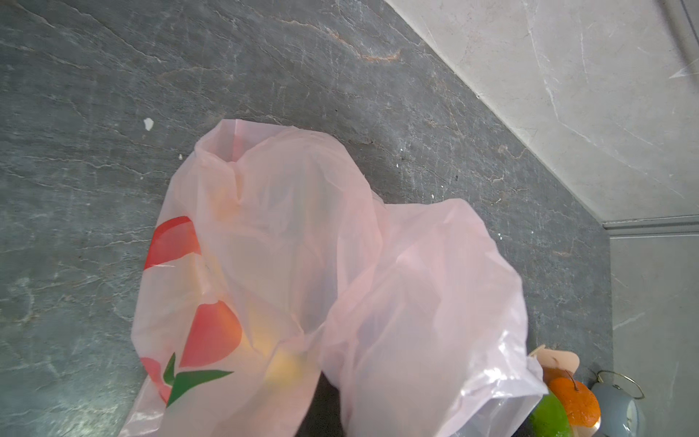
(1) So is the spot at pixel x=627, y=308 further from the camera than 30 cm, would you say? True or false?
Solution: true
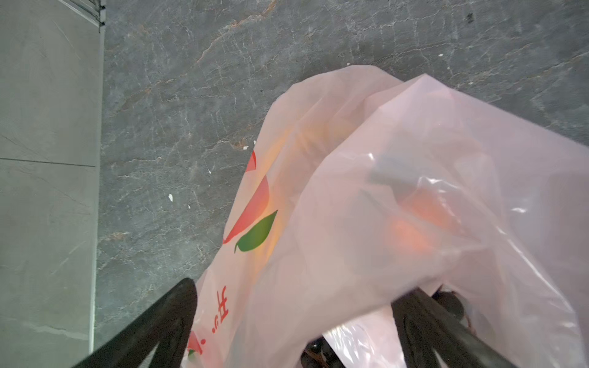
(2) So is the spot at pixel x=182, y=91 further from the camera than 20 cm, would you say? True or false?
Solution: true
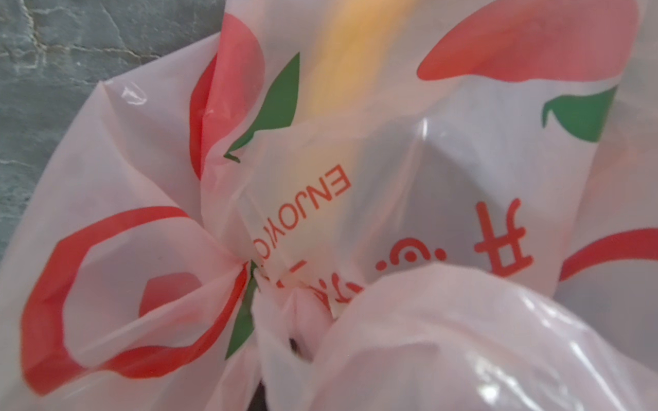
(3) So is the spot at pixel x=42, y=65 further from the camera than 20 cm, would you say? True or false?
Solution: false
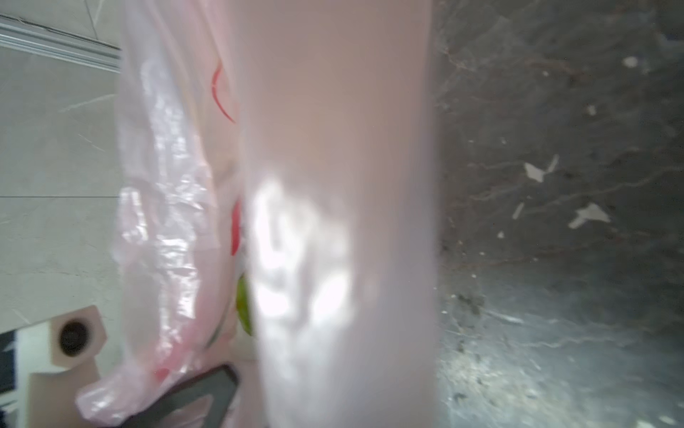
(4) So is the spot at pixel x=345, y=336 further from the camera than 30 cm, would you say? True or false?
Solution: false
